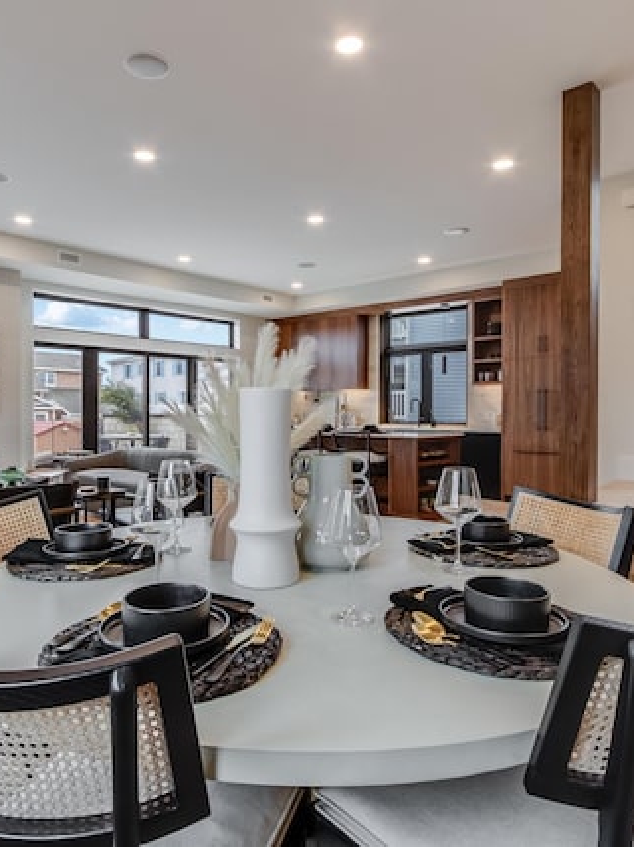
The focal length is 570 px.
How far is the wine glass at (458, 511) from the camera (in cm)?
144.8
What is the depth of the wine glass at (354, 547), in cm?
117.7
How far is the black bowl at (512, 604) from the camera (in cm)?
94.6
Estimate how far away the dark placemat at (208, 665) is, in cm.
86.7
